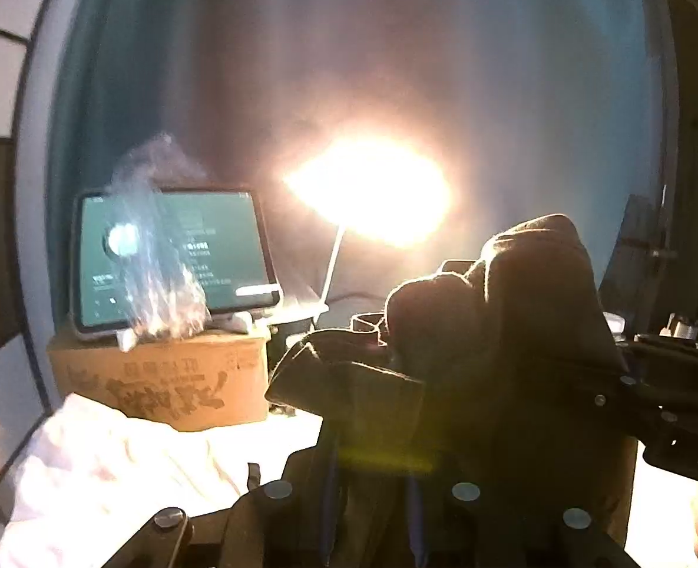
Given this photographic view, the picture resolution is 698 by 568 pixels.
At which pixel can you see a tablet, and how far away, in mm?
(176,258), 349 mm

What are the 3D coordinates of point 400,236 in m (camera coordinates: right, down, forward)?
(0.071, -0.067, 0.500)

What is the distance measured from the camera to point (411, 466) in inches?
3.37

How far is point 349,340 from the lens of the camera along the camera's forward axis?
0.117 meters

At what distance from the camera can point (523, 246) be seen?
0.368ft

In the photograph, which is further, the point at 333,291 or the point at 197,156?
the point at 333,291

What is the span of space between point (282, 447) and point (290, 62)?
18.46 inches

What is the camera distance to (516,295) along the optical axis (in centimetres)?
10.8

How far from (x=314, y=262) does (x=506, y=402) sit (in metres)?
0.398

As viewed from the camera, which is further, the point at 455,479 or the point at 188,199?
the point at 188,199

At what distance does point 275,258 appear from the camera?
0.438 meters

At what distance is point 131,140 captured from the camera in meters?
0.403

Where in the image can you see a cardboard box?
(164,376)

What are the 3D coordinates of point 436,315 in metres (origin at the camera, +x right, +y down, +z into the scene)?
(0.027, 0.009, 0.109)

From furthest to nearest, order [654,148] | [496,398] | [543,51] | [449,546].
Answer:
[654,148] → [543,51] → [496,398] → [449,546]

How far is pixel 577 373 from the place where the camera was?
10.6 centimetres

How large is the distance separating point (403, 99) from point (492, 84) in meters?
0.128

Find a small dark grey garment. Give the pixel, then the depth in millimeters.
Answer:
(494,341), 105 millimeters

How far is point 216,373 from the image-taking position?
1.192ft

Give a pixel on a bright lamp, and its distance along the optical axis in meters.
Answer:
(370, 193), 0.467 meters

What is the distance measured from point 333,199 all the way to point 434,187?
136 mm
